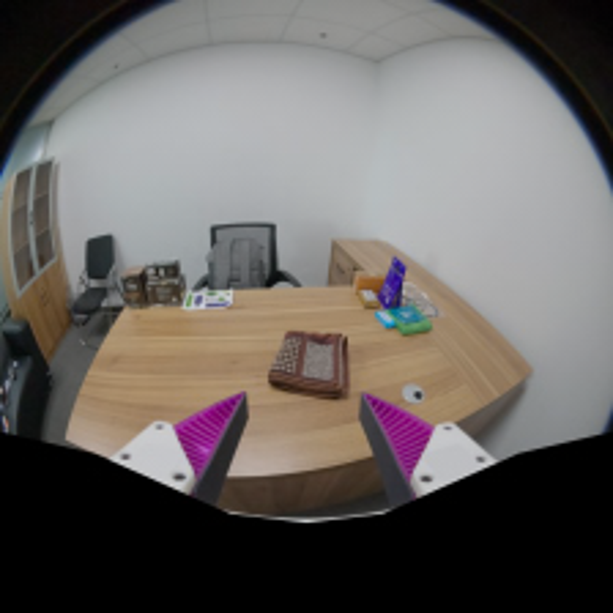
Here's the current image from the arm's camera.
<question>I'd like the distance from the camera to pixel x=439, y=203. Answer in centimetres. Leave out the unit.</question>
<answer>118.9</answer>
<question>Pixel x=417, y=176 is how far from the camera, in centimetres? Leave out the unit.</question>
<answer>131.8</answer>
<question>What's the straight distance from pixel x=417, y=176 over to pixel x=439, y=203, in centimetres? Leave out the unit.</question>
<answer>29.3</answer>
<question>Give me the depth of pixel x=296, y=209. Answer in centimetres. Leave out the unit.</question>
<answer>185.2</answer>
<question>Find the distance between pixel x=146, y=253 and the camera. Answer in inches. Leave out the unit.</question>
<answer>65.1</answer>
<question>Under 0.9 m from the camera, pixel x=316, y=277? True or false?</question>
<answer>false</answer>
